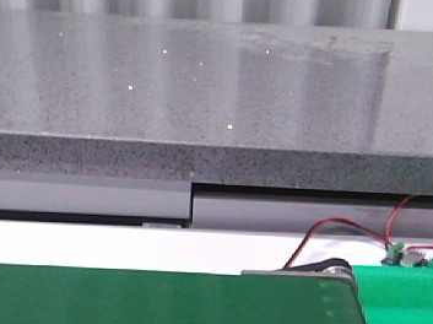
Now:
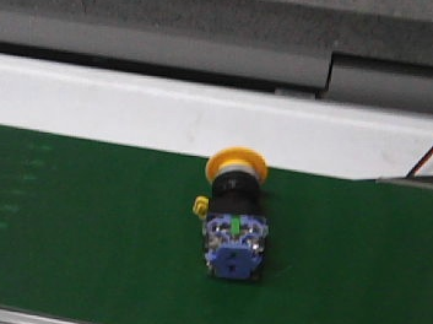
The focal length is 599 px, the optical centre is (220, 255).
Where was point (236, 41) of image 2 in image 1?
[99, 181]
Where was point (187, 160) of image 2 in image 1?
[48, 273]
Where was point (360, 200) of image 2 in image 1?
[226, 291]
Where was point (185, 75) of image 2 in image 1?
[53, 219]
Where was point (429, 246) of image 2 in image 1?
[298, 323]
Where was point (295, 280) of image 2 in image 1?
out of view
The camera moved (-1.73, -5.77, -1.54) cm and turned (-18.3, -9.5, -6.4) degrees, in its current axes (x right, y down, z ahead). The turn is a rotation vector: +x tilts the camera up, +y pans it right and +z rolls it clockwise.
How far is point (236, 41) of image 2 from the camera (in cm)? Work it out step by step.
Match in image 1: (99, 181)
Lens distortion: small
With the camera's turn undone = (99, 181) rotated by (18.3, 9.5, 6.4) degrees = (215, -34)
Shift in y = -34 - 41 = -75 px
Pixels from centre = -34 - 255 = -289 px
Depth = (focal length * move down - pixels from centre * move ahead) / shift = (599 * (-5.77) - (-289) * (-1.54)) / (-75) = (-3456.23 - 445.06) / (-75) = -3901.29 / (-75) = 52.0 cm
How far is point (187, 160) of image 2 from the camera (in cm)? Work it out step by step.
Match in image 1: (48, 273)
Lens distortion: small
With the camera's turn undone = (48, 273) rotated by (18.3, 9.5, 6.4) degrees = (157, 65)
Shift in y = 65 - 160 = -95 px
Pixels from centre = 65 - 255 = -190 px
Depth = (focal length * move down - pixels from centre * move ahead) / shift = (599 * (-5.77) - (-190) * (-1.54)) / (-95) = (-3456.23 - 292.6) / (-95) = -3748.83 / (-95) = 39.5 cm
